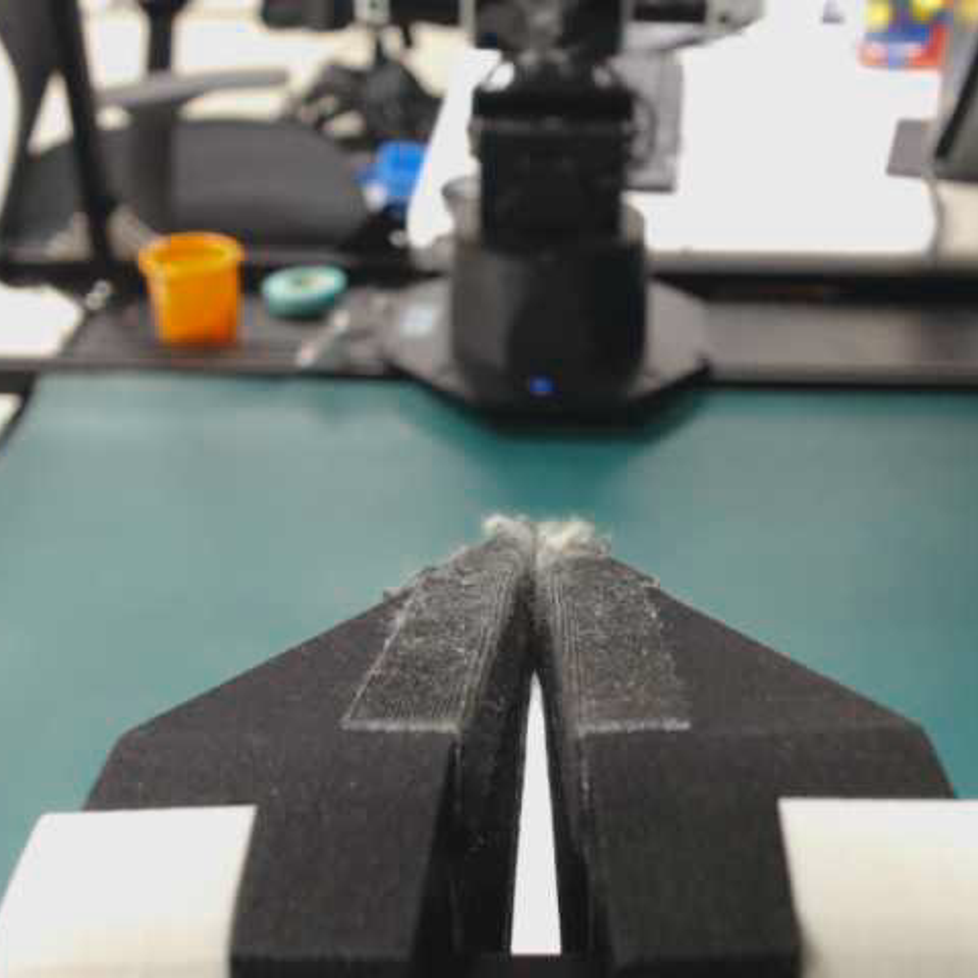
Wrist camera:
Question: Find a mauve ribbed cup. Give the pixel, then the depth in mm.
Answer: Not found.

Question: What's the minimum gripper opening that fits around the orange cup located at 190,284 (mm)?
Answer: Roughly 58 millimetres.

